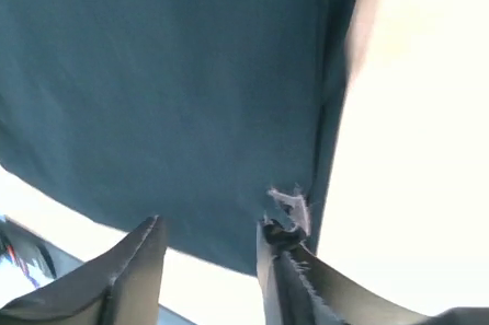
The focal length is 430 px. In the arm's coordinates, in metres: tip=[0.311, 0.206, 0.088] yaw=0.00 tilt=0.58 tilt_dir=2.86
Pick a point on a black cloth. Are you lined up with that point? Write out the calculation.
Black cloth: pixel (151, 55)
Going straight down, the gripper lands at: (286, 138)
Gap right in the picture ≈ -0.066 m
Gap up in the picture ≈ 0.025 m
Picture right, in the arm's axes = (cos(yaw), sin(yaw)) = (cos(0.00), sin(0.00)) = (1.000, 0.000)
Picture up, in the arm's axes = (-sin(yaw), cos(yaw)) = (0.000, 1.000)
Move = gap right × picture right + gap up × picture up = -0.066 × (1.000, 0.000) + 0.025 × (0.000, 1.000) = (-0.066, 0.025) m
Goal = tip + move = (0.311, 0.206) + (-0.066, 0.025) = (0.245, 0.231) m
Distance to move = √((-0.066)² + 0.025²) = 0.071 m
Lined up (within 0.02 m)? 0.071 ≥ 0.02, so no
